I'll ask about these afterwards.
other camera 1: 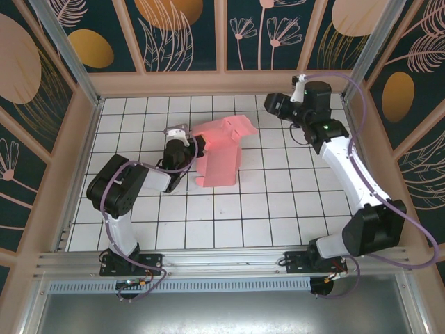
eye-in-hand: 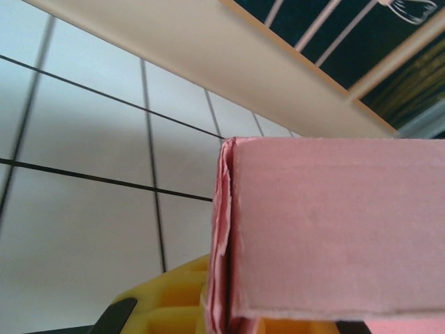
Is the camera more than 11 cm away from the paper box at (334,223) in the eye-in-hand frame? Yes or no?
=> No.
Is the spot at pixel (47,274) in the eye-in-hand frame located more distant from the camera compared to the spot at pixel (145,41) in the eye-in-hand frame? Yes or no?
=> No.
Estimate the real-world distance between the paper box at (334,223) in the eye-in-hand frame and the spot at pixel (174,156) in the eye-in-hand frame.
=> ~23.2 cm
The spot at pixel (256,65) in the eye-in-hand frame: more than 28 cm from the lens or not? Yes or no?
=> Yes.
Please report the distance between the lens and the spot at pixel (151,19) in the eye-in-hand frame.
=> It's roughly 34.1 cm from the lens.
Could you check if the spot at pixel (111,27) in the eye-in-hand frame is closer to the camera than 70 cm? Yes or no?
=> Yes.
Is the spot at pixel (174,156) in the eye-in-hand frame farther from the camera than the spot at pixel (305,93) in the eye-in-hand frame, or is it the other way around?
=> Probably the spot at pixel (305,93) in the eye-in-hand frame.
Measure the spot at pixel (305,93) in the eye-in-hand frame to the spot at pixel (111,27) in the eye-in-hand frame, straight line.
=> Looks like 33.8 cm.
